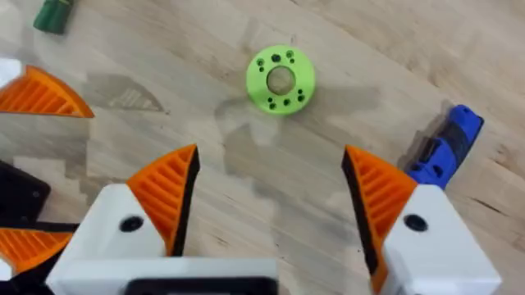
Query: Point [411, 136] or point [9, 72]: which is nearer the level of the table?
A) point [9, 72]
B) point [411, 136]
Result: B
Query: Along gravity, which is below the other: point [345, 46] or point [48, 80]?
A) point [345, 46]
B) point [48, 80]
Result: A
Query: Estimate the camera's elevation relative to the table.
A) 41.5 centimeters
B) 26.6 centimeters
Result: A
